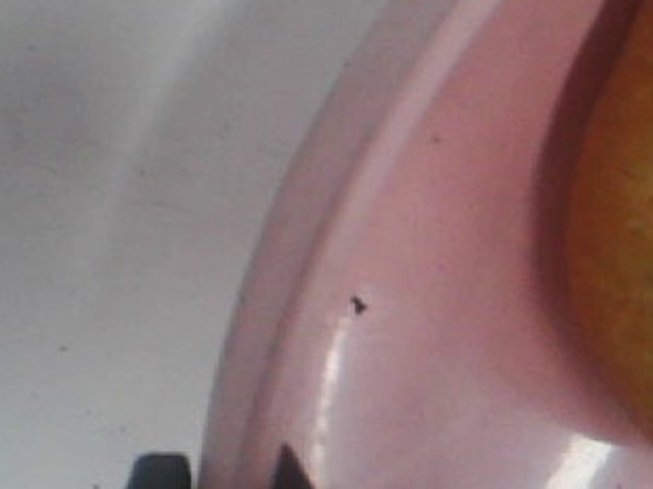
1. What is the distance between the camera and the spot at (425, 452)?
It's roughly 12.5 cm from the lens.
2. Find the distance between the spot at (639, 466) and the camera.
Close to 14.2 cm.
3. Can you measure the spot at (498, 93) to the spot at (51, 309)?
It's about 10.1 cm.
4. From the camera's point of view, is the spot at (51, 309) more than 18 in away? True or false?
False
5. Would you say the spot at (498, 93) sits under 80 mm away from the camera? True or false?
False
